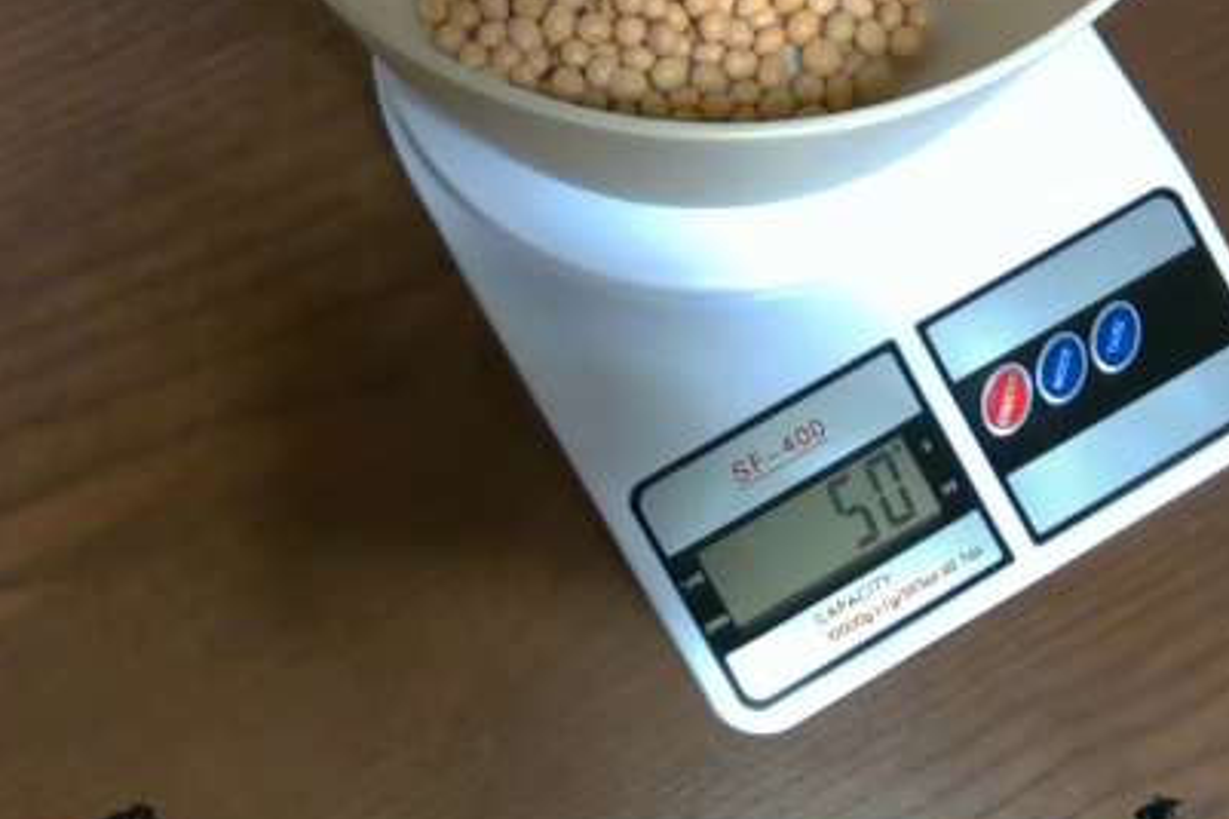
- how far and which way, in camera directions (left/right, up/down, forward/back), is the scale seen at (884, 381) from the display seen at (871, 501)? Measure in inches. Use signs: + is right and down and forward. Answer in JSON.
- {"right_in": 0.1, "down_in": -1.0, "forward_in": 0.0}
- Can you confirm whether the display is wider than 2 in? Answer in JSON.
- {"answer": false}
